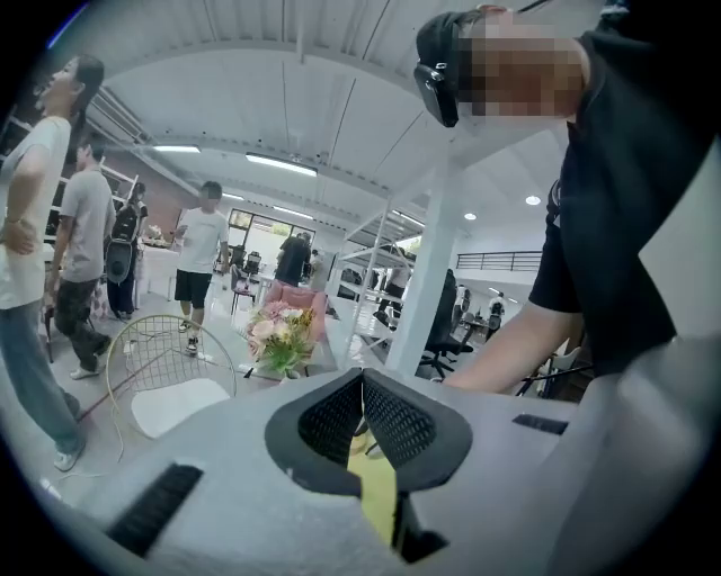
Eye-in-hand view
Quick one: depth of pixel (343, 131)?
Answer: 1.76 metres
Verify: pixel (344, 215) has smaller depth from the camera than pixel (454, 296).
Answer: no
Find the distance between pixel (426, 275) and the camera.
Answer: 1.51 metres
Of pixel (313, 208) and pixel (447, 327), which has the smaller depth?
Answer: pixel (447, 327)
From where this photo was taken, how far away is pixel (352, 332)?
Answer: 1.61 metres
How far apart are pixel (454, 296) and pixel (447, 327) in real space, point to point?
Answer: 0.34 metres
